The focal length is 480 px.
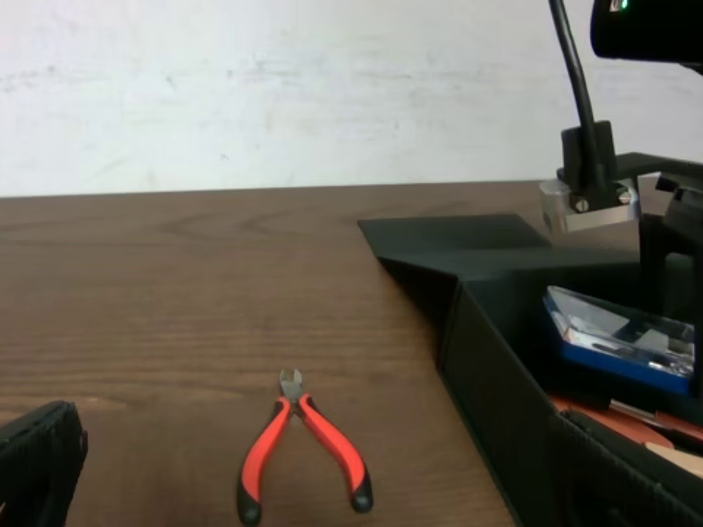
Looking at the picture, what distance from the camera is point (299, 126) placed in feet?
1.91

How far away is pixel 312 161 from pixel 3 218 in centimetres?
36.4

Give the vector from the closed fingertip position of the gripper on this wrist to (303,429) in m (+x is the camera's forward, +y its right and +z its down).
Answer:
(0.203, -0.022, 0.071)

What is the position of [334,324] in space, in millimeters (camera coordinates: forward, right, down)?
(391, -15, 50)

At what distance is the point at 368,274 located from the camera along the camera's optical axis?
0.46m

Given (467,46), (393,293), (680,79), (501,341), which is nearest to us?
(501,341)

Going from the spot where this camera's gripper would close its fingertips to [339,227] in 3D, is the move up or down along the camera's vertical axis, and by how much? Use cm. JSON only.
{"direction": "up", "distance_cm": 7.4}

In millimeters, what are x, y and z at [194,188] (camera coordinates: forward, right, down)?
(592, -201, -96)

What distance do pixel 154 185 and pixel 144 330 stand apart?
0.28 meters

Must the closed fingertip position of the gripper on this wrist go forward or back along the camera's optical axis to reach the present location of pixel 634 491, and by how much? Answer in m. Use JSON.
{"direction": "back", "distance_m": 0.022}

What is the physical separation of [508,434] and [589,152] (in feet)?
0.50

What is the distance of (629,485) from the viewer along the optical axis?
0.07 meters

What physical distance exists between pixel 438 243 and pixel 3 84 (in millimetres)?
501

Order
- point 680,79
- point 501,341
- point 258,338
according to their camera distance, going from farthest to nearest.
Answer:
1. point 680,79
2. point 258,338
3. point 501,341

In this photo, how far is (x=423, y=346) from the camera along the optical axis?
377 mm

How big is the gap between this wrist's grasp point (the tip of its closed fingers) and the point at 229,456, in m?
0.21

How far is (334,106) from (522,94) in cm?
24.7

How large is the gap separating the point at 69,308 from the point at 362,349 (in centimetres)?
24.6

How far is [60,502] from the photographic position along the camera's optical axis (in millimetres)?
85

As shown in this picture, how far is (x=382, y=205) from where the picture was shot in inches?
23.47

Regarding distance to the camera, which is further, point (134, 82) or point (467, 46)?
point (467, 46)

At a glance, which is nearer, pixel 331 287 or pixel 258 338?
pixel 258 338

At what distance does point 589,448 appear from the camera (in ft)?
0.28

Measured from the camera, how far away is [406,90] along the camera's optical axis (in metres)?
0.59

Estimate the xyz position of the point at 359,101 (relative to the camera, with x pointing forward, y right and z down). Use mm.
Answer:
(583, 9, -198)

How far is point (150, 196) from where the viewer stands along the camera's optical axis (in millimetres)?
570

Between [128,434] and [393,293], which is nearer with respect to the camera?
[128,434]
